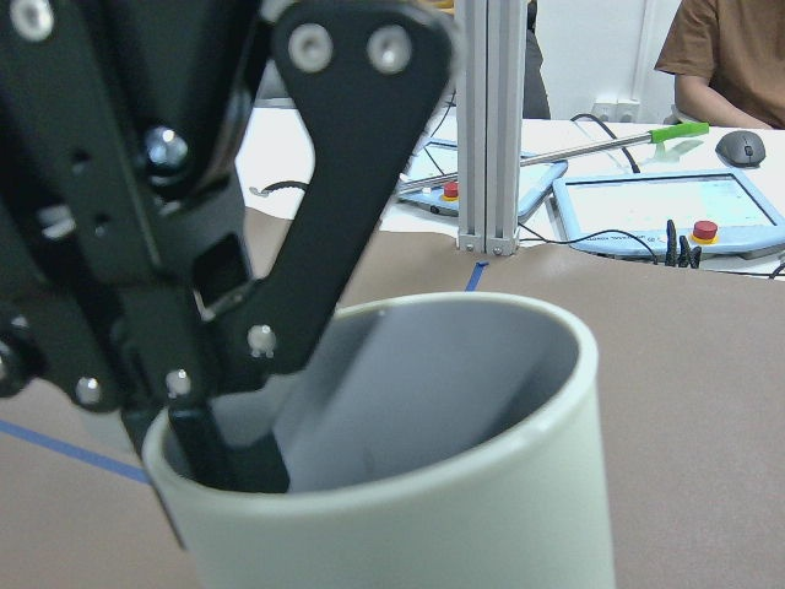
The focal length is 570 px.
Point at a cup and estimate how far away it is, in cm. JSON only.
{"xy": [437, 423], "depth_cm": 15.7}
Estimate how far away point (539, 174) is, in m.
0.970
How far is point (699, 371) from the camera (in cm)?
48.6
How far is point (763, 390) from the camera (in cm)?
46.3
